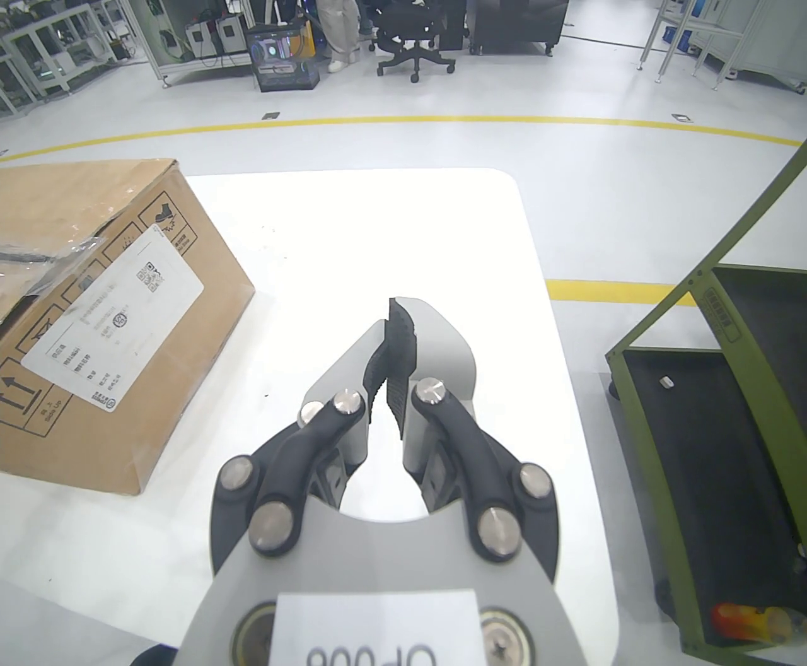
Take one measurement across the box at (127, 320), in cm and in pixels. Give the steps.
Actual size ≈ 28.0 cm
Endpoints: (127, 160), (127, 493)
Apparent size = 493 − 160 = 333 px
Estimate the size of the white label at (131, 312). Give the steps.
Actual size ≈ 12.9 cm
Endpoints: (64, 388), (181, 256)
Apparent size = √((181 − 64)² + (388 − 256)²) = 176 px
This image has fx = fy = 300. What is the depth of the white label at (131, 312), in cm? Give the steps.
Distance = focal length × actual size ÷ apparent size = 300 × 12.9 ÷ 176 = 22.0 cm
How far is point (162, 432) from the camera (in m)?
0.272
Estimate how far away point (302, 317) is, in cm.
34.5
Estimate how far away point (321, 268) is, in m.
0.384
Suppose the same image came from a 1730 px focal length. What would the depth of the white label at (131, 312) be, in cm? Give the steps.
Distance = focal length × actual size ÷ apparent size = 1730 × 12.9 ÷ 176 = 126.8 cm
